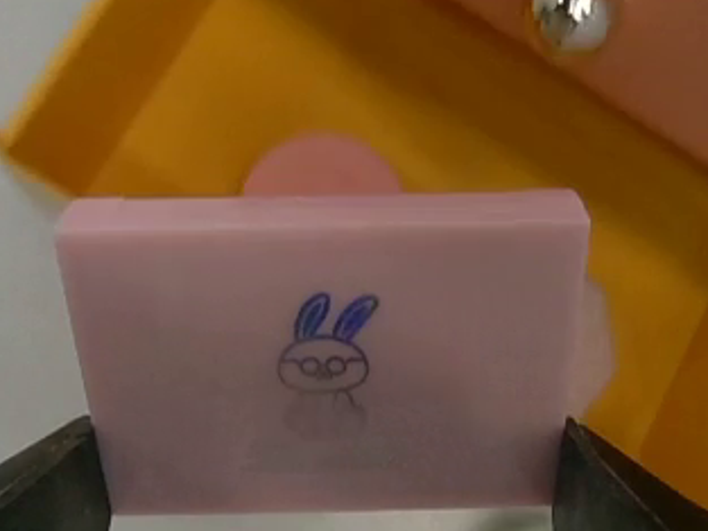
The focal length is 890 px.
the pink palette seen at (326, 353) distance to camera: 13 cm
the point at (57, 80) compared to the point at (48, 267), nearer: the point at (57, 80)
the point at (485, 346) depth: 13 cm
the point at (356, 471) depth value: 14 cm
